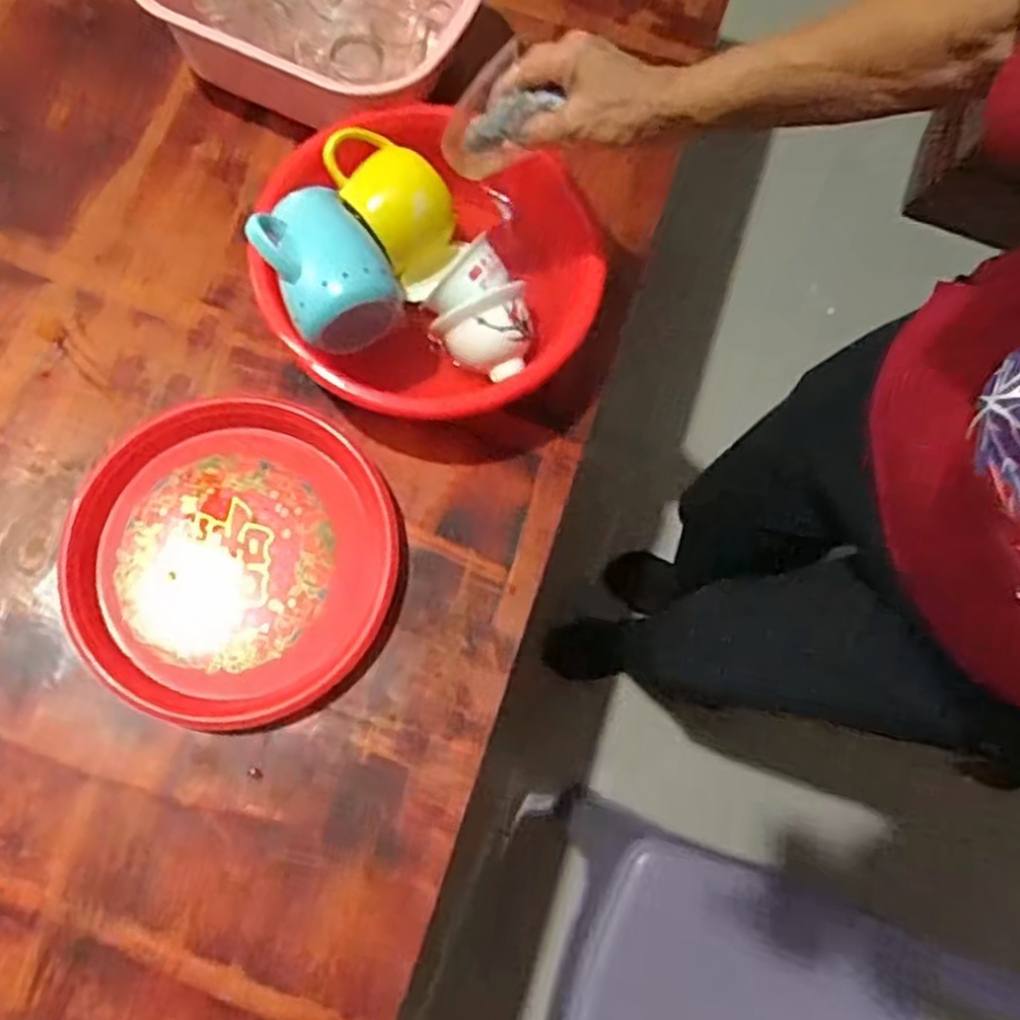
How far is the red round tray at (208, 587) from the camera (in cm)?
62.3
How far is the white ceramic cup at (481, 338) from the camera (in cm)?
65.3
